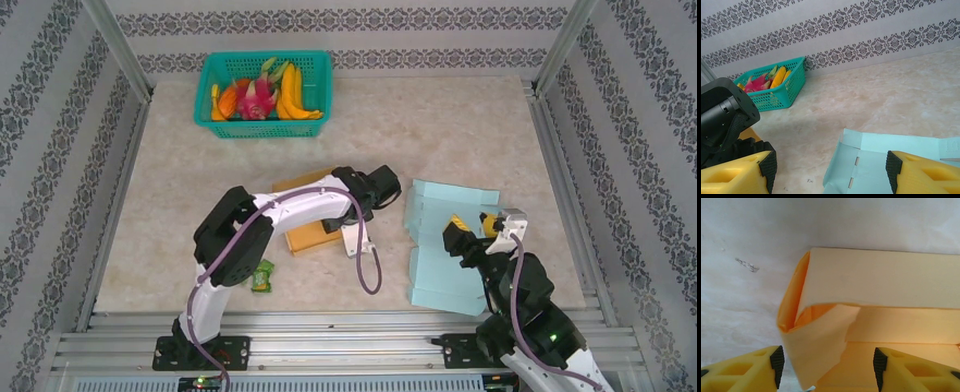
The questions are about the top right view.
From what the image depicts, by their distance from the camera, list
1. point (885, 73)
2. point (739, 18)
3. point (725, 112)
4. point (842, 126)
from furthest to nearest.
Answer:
point (739, 18) → point (885, 73) → point (842, 126) → point (725, 112)

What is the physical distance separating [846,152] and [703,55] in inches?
34.82

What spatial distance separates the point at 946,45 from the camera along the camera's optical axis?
56.0cm

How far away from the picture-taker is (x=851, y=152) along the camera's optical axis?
0.333m

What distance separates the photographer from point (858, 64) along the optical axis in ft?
2.188

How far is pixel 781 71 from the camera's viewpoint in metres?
0.682

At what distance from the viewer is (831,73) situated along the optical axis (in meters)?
0.715

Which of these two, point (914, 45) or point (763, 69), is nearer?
point (914, 45)

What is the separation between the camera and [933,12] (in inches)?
20.16

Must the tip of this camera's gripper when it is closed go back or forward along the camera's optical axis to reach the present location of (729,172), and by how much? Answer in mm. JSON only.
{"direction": "back", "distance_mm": 23}

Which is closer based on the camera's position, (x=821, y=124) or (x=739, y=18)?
(x=821, y=124)

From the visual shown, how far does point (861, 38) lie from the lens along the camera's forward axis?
604 mm

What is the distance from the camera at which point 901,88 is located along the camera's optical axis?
0.470m

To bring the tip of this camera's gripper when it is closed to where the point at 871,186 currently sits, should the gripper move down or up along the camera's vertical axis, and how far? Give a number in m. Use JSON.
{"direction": "down", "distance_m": 0.118}

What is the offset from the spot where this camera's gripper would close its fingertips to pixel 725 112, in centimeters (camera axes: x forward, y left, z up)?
(8.3, 11.8, 2.0)

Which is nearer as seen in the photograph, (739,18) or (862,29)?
(862,29)

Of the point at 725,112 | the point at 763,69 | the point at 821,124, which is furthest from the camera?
the point at 763,69

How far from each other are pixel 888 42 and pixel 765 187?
2.053 ft

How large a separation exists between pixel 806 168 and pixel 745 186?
0.310 meters

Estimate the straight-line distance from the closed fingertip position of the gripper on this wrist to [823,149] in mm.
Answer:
298

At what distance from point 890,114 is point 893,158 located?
33.8 centimetres

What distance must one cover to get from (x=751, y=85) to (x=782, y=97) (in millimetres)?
178

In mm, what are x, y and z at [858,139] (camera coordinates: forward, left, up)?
(349, -61, -89)

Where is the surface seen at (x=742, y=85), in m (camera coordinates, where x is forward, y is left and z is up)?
(0.723, 0.403, 0.063)

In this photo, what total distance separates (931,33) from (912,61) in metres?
0.109

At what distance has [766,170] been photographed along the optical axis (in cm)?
8.3

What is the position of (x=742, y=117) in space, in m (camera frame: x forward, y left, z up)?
(0.185, 0.103, -0.022)
